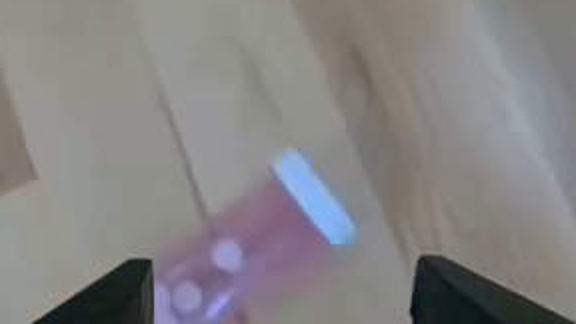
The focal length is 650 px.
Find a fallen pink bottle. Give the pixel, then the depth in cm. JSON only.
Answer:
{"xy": [239, 257], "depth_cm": 17.5}

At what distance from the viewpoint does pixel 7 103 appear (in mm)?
186

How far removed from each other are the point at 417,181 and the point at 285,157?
0.035 m

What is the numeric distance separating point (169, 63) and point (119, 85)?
0.63 inches

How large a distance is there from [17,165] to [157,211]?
0.148 ft

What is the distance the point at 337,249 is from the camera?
17.3 centimetres

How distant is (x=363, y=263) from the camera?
0.172 meters

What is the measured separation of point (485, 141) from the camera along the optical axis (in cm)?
17.3

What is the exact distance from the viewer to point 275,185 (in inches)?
6.93

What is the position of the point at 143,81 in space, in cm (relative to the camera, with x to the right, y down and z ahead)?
(-4.2, -2.3, 18.3)

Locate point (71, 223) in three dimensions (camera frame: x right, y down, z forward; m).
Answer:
(-0.062, 0.018, 0.180)

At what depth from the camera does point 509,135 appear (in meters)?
0.172

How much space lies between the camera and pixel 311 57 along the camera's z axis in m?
0.179

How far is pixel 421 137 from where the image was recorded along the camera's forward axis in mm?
174

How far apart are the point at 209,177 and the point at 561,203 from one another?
91 millimetres
